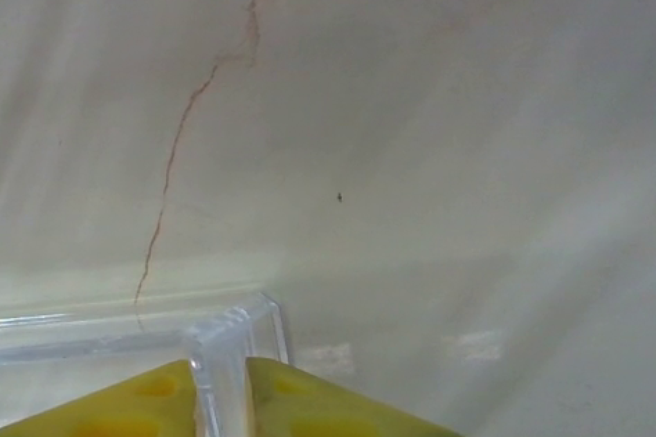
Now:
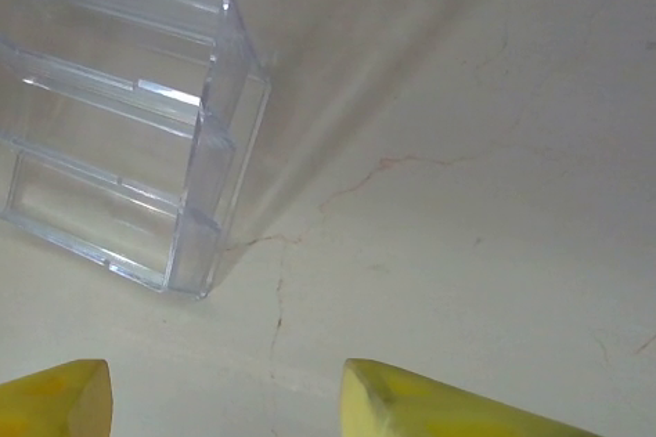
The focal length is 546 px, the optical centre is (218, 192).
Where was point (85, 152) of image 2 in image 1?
out of view
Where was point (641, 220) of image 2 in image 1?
[61, 169]
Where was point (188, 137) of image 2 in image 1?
out of view
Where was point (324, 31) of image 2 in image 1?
out of view
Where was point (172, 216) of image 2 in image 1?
out of view
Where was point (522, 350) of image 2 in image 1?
[31, 359]
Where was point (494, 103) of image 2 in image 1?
out of view
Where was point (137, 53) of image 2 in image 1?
out of view
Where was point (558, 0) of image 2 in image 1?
out of view
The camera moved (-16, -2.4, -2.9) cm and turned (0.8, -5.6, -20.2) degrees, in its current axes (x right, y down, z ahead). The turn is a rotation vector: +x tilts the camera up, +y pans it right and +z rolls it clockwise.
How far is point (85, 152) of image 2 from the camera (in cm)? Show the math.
Same point in image 1: out of view, so can't triangulate
Depth by eye ~ 24.2 cm
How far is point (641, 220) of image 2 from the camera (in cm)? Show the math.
Same point in image 1: (61, 169)
Lens distortion: small
Without the rotation = (61, 169) rotated by (-0.8, 5.6, 20.2) degrees = (132, 134)
Parallax in x = 132 - 641 = -509 px
Pixels from centre = 132 - 218 = -86 px
Depth = (focal length * move right - pixels from centre * move ahead) / parallax = (546 * (-16) - (-86) * (-2.9)) / (-509) = (-8736 - 249.4) / (-509) = -8985.4 / (-509) = 17.7 cm
